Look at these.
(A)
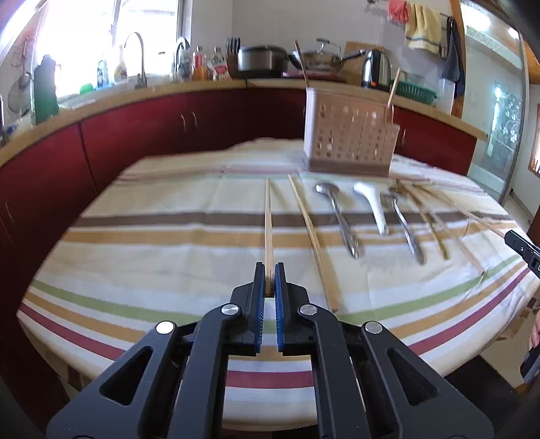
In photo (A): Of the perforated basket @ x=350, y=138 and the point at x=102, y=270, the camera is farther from the perforated basket @ x=350, y=138.
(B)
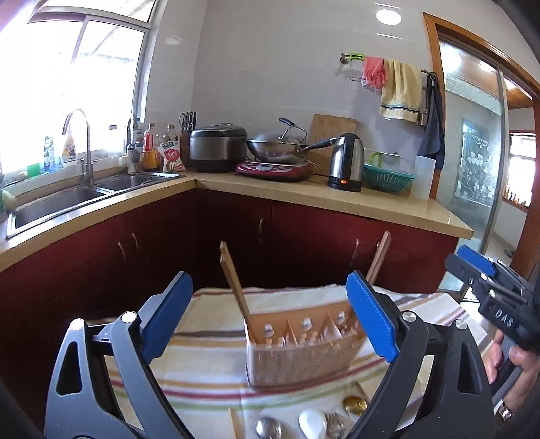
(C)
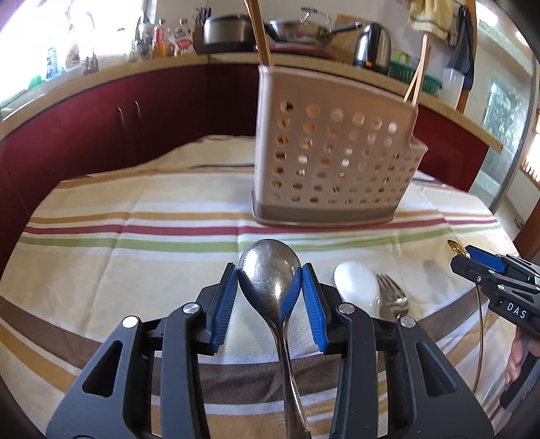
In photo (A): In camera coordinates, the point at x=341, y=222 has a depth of 23.4 cm.
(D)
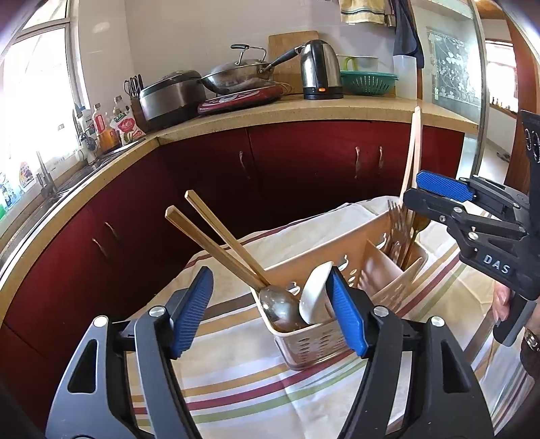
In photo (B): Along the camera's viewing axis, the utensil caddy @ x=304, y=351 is 20.6 cm out.
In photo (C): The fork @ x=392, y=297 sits 15.3 cm from the camera.
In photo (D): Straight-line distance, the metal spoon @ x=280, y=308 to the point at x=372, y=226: 12.0 cm.
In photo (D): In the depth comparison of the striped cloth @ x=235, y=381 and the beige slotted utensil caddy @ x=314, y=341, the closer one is the beige slotted utensil caddy.
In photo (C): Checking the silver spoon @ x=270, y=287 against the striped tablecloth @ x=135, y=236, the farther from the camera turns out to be the striped tablecloth.
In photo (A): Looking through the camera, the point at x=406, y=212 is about 26.1 cm away.
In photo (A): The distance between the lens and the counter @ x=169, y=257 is 18.7 cm.
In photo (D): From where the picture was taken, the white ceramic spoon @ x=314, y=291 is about 11.1 cm away.
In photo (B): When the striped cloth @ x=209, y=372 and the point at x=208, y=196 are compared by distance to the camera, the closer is the striped cloth @ x=209, y=372.
